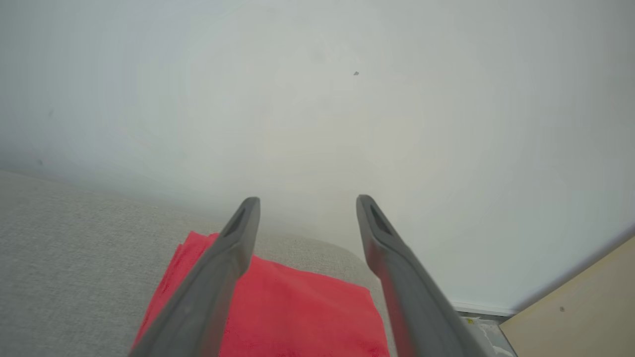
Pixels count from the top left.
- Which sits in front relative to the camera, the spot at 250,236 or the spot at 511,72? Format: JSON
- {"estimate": "spot at 250,236"}
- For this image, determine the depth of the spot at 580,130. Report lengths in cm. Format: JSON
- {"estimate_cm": 37.4}
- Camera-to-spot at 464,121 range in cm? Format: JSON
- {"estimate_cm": 35.4}
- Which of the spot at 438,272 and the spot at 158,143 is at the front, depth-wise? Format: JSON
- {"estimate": "spot at 158,143"}
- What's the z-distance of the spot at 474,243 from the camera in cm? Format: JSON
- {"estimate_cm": 50.2}
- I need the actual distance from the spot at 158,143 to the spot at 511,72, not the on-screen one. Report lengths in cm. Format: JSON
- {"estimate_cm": 50.5}
